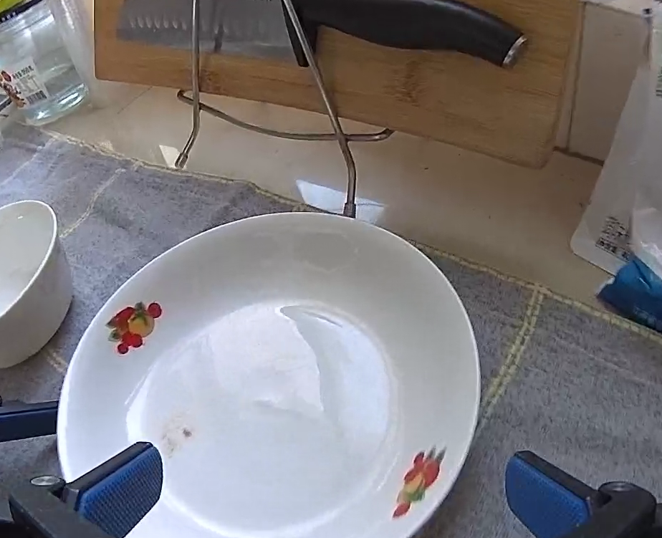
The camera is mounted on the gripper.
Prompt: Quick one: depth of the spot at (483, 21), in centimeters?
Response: 20.3

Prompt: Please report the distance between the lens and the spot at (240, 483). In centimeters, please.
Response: 20.4

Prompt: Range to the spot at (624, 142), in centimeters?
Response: 23.8

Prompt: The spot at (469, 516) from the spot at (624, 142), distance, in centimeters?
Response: 19.6

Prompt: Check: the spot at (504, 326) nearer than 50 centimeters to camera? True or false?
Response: True

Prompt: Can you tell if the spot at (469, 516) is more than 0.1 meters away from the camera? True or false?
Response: True

